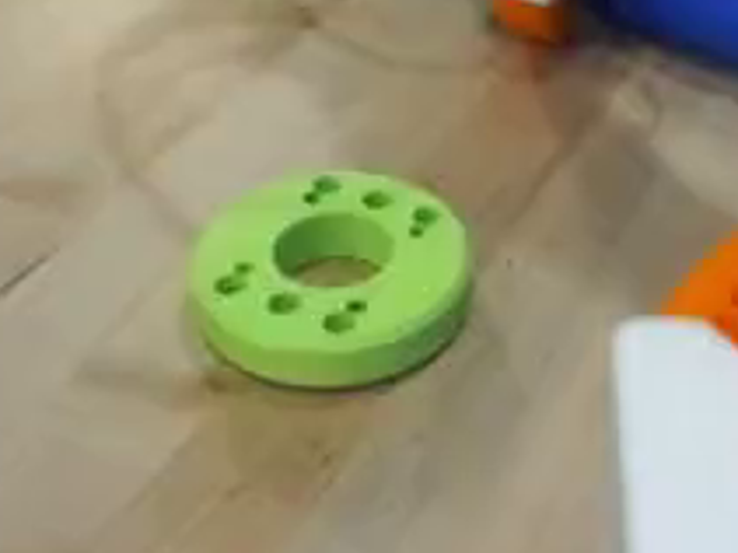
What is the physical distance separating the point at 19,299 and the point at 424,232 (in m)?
0.133

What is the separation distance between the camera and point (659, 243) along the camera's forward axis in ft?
1.449

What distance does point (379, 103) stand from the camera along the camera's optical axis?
0.516 metres

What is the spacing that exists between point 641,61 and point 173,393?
0.840 feet

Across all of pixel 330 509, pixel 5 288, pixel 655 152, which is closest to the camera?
pixel 330 509

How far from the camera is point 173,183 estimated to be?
1.576 feet

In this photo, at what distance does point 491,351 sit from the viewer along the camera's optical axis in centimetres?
40.5

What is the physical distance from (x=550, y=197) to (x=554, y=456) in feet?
0.410

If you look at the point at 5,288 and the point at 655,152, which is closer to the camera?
the point at 5,288

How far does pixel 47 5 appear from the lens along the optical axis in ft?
1.920

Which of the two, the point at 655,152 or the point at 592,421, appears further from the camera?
the point at 655,152

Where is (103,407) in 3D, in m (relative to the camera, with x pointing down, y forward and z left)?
(0.038, 0.398, 0.077)

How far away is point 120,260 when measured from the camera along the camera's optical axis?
0.449 metres

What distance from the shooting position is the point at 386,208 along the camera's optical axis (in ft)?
1.409

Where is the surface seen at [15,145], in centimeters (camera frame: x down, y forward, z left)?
(-5.1, 50.4, 13.2)

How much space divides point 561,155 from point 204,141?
0.451ft

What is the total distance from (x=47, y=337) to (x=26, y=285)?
1.11 inches

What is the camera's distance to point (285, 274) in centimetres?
42.5

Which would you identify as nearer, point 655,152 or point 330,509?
point 330,509

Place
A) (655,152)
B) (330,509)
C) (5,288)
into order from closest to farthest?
(330,509) < (5,288) < (655,152)

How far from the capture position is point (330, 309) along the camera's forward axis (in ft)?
1.293

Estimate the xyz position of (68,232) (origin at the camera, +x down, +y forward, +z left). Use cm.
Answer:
(-1.6, 46.2, 10.2)

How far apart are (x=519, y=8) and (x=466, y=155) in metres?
0.080
